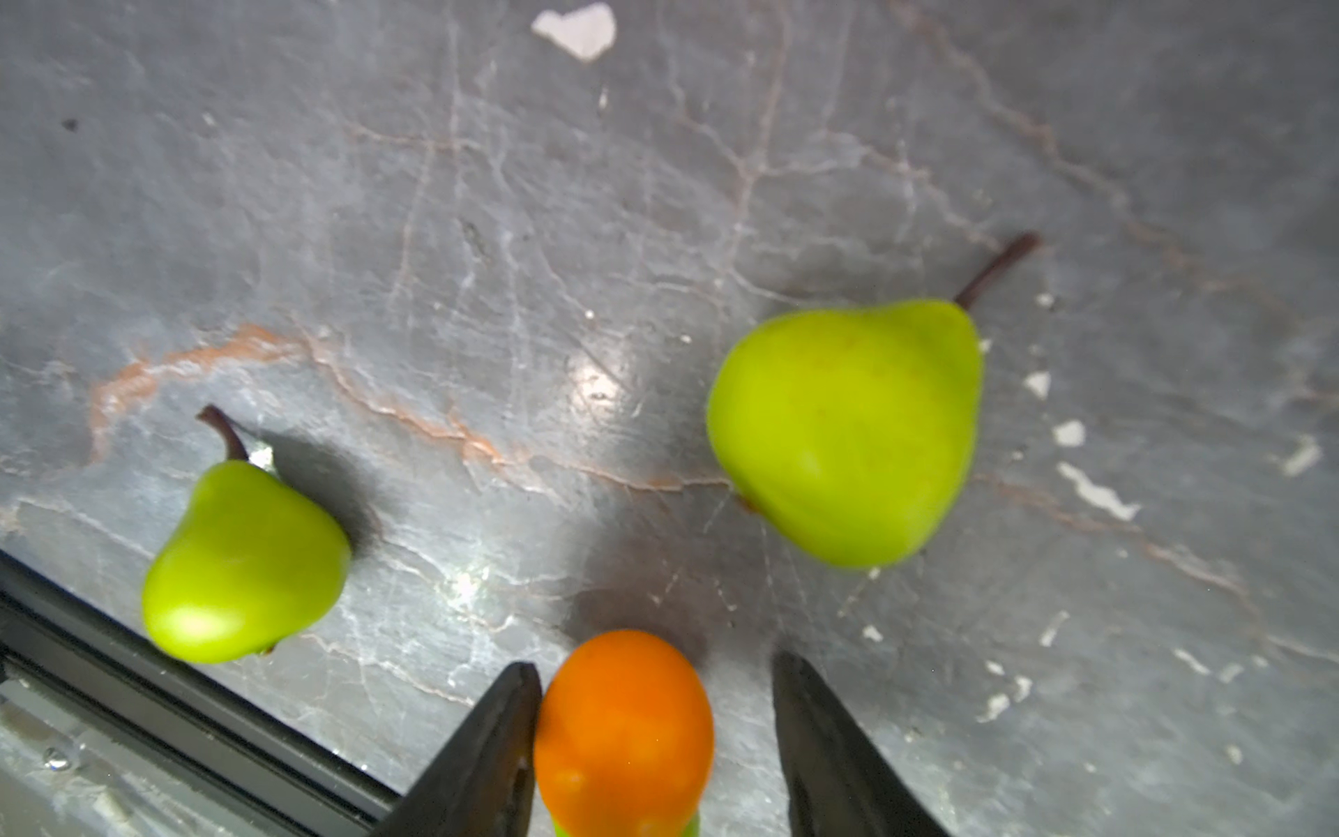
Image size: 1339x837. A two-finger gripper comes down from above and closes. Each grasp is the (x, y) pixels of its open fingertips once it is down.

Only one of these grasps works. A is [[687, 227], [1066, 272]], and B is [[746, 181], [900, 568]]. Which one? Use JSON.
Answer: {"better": "B", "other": "slips"}

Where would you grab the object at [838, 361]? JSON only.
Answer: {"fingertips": [[653, 446], [1071, 284]]}

